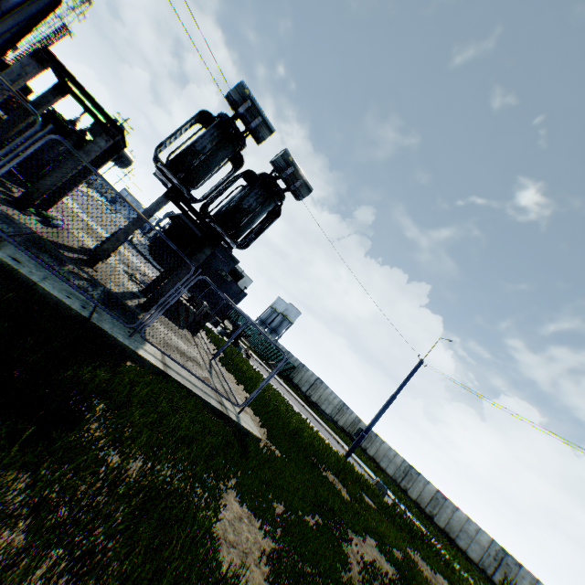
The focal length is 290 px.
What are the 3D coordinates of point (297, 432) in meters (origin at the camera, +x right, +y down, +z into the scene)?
(0.19, 5.35, 11.15)

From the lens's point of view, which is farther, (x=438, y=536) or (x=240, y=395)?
(x=438, y=536)

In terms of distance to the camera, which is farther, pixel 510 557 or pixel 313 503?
pixel 510 557

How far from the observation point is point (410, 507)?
27734 mm

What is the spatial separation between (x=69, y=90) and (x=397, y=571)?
54.3 feet

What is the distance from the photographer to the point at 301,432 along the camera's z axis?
452 inches

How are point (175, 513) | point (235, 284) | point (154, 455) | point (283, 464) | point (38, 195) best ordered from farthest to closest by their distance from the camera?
point (235, 284), point (38, 195), point (283, 464), point (154, 455), point (175, 513)

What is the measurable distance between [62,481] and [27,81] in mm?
10296

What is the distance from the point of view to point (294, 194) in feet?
36.5

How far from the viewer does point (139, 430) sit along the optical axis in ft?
12.8

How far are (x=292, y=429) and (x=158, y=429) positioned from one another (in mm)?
7307

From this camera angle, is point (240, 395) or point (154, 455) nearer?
point (154, 455)

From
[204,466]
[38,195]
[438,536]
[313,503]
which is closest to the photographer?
[204,466]

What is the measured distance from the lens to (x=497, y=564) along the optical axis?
2714cm

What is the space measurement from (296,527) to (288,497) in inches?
32.9

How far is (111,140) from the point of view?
8695 millimetres

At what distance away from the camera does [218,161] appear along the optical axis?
33.7 ft

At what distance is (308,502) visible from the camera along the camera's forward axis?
637cm

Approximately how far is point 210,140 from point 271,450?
9985 millimetres

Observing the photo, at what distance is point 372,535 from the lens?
302 inches

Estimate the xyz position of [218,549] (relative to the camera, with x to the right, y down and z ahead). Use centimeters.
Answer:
(-89, 308, 350)

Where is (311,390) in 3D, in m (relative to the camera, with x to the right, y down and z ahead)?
(2.55, 13.36, 39.78)

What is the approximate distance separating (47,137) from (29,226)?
3474mm
